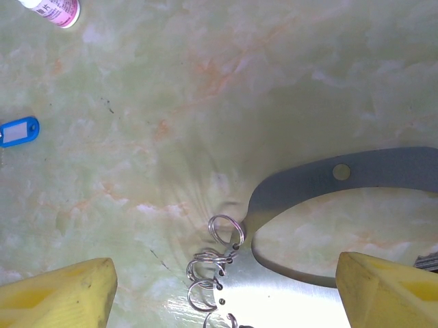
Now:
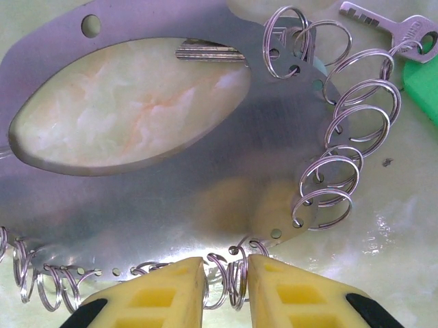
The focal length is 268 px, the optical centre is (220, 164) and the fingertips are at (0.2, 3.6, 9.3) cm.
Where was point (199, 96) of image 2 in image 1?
[412, 250]
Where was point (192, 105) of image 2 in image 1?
[404, 254]
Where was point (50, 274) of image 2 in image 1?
out of view
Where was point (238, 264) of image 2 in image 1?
out of view
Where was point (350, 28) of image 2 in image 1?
out of view
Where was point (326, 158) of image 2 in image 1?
out of view
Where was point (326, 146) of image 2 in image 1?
out of view
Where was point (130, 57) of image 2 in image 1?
[359, 201]
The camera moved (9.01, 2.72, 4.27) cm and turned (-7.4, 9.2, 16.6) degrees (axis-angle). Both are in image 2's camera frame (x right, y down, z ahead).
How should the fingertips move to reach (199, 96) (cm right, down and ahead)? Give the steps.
Same point in image 1: (412, 250)
Lens distortion: small
With the camera's turn undone = (412, 250) rotated by (7.4, -9.2, -16.6) degrees = (360, 162)
Shift in x = 360 - 199 = 161 px
Pixels from centre = 360 - 220 = 140 px
Depth = (focal length * move right - pixels from centre * move ahead) / shift = (268 * 9.01 - 140 * 4.27) / 161 = (2414.68 - 597.8) / 161 = 1816.88 / 161 = 11.3 cm
Right of the camera = (x - centre x) * depth / focal length = (199 - 220) * 11.3 / 268 = -0.9 cm
Down from the camera = (y - centre y) * depth / focal length = (96 - 164) * 11.3 / 268 = -2.9 cm
From the fingertips = (right, down, depth) - fingertips = (-0.9, -2.9, 11.3) - (0.2, 3.6, 9.3) = (-1.1, -6.5, 2.0) cm
Between the fingers? no
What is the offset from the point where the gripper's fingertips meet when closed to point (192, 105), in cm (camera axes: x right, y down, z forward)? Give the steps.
Same point in image 1: (404, 254)
Lens distortion: small
With the camera's turn undone = (404, 254) rotated by (7.4, -9.2, -16.6) degrees = (355, 167)
Shift in x = 355 - 192 = 163 px
Pixels from centre = 355 - 220 = 135 px
Depth = (focal length * move right - pixels from centre * move ahead) / shift = (268 * 9.01 - 135 * 4.27) / 163 = (2414.68 - 576.45) / 163 = 1838.23 / 163 = 11.3 cm
Right of the camera = (x - centre x) * depth / focal length = (192 - 220) * 11.3 / 268 = -1.2 cm
Down from the camera = (y - centre y) * depth / focal length = (105 - 164) * 11.3 / 268 = -2.5 cm
From the fingertips = (right, down, depth) - fingertips = (-1.2, -2.5, 11.3) - (0.2, 3.6, 9.3) = (-1.4, -6.1, 2.0) cm
Between the fingers? no
